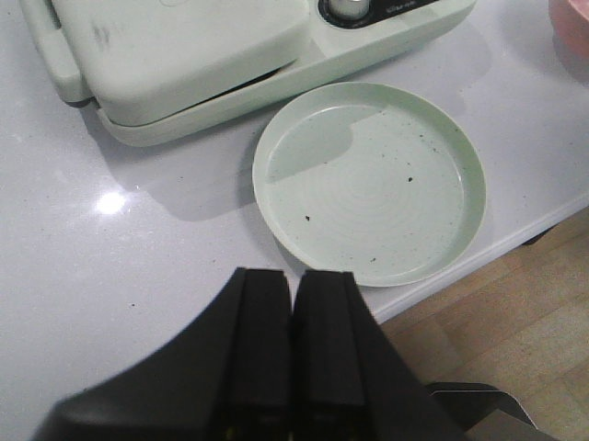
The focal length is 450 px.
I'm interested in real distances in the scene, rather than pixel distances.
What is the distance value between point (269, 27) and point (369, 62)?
110 millimetres

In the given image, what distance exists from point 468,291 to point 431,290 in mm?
841

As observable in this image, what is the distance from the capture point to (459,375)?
1014 mm

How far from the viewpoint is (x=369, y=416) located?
6.9cm

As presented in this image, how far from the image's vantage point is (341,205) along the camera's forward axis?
36.1cm

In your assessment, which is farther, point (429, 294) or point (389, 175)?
point (389, 175)

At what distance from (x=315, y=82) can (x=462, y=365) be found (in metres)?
0.876

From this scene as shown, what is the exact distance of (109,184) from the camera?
0.365 metres

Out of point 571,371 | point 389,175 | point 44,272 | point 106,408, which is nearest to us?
point 106,408

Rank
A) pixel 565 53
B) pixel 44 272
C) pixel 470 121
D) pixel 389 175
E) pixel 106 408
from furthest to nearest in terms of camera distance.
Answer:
pixel 565 53 → pixel 470 121 → pixel 389 175 → pixel 44 272 → pixel 106 408

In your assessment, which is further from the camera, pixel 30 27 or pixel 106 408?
pixel 30 27

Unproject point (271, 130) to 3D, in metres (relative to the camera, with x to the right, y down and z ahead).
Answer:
(-0.019, -0.057, 0.374)

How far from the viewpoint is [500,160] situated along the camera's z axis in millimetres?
394

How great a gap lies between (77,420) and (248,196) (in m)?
0.309

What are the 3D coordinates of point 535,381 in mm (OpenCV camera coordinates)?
(535, 406, 1015)

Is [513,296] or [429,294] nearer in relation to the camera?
[429,294]

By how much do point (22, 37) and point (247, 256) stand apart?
0.309 metres

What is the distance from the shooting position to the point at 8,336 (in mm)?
308

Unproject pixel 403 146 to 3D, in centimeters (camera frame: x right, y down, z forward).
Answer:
(9.3, -4.6, 38.9)

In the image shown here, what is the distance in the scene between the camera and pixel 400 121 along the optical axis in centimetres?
40.1

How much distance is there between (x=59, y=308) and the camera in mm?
319

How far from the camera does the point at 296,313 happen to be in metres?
0.102

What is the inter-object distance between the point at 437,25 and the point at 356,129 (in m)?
0.113
